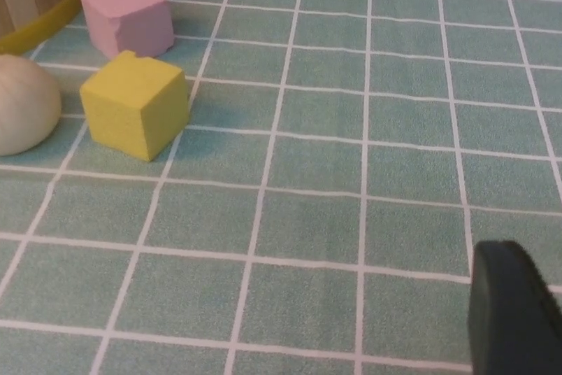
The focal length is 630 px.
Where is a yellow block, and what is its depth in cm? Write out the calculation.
Pixel: (133, 94)
Endpoints: (83, 84), (187, 123)
Apparent size = √((187 − 83)² + (123 − 84)²) = 111 px
Real size ≈ 5.4 cm
Distance from the camera = focal length × real size ÷ apparent size = 630 × 5.4 ÷ 111 = 30.6 cm
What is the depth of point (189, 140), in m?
0.323
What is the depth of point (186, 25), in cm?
39.7
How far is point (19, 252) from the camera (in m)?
0.270
